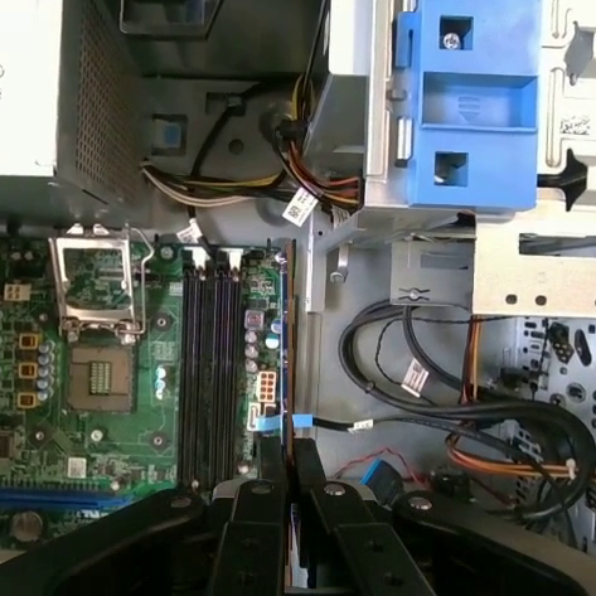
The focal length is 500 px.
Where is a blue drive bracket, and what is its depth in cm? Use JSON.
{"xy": [469, 47], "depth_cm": 15.6}
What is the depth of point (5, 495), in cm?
30.6
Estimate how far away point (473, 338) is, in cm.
26.0
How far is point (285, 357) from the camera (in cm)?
30.7
